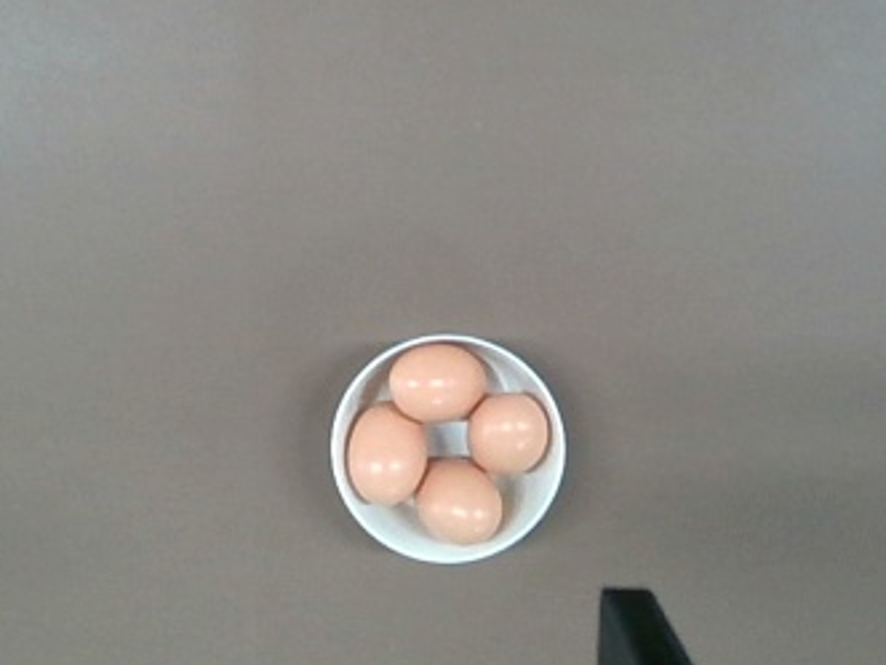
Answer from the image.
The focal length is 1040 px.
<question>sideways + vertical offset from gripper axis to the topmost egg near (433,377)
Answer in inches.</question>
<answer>Right: 1.8 inches / down: 2.1 inches</answer>
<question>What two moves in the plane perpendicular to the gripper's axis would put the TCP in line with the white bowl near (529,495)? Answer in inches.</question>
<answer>Right: 3.8 inches / down: 4.7 inches</answer>
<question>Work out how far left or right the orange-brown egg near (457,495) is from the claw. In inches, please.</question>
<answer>Right: 2.3 inches</answer>
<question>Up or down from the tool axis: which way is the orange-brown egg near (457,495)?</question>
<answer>Down</answer>
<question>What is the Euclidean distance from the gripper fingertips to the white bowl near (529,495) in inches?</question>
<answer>15.5 inches</answer>
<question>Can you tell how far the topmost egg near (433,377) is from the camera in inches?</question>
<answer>20.5 inches</answer>
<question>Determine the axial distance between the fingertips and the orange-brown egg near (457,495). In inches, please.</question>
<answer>13.7 inches</answer>
